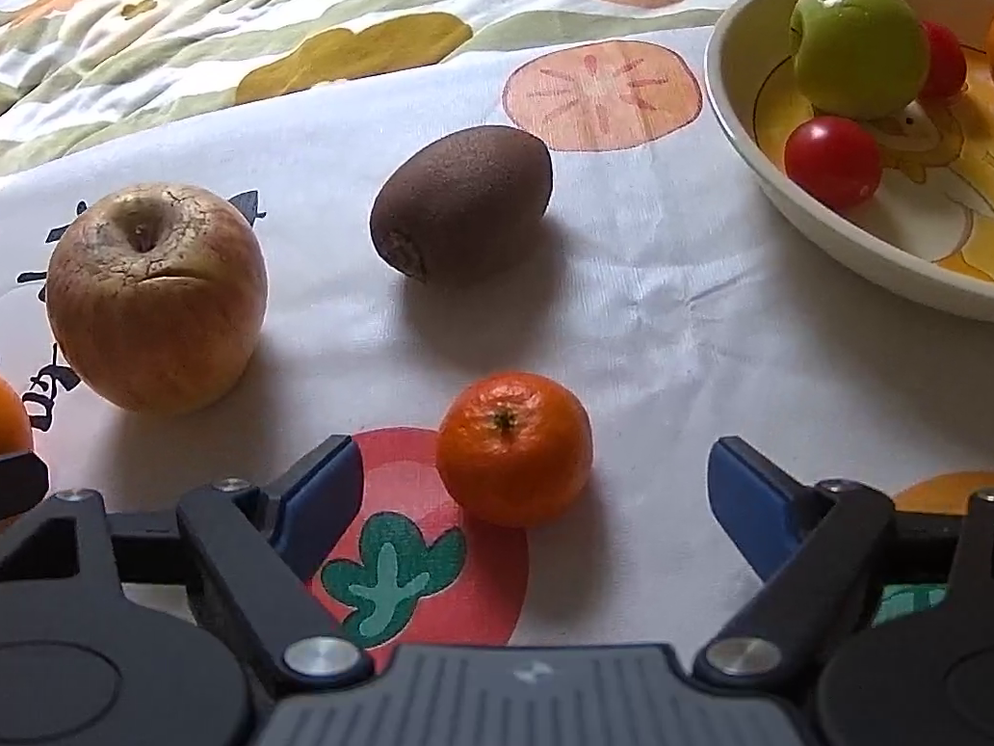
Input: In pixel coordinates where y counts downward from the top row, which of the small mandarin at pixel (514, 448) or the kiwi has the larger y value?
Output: the small mandarin
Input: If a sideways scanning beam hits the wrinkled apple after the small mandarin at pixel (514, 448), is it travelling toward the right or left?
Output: left
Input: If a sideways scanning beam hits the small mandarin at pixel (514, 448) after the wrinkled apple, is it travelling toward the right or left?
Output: right
